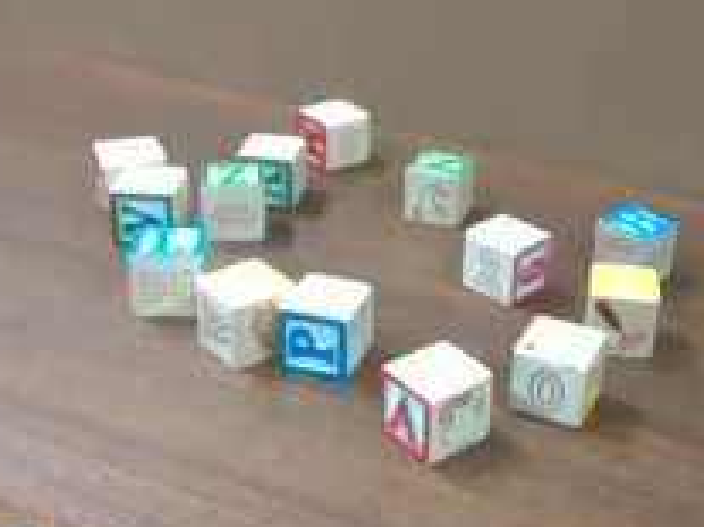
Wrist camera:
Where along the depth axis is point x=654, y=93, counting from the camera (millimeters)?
Close to 611 mm.
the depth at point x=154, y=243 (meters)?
Point x=154, y=243 sits about 0.499 m away.
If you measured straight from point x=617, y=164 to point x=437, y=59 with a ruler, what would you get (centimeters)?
Somewhere around 12.9 cm.
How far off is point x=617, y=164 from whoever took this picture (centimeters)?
Roughly 64.2 cm from the viewpoint.
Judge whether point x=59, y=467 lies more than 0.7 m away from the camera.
nope
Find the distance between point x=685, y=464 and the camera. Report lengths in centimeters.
Its depth is about 40.7 cm.
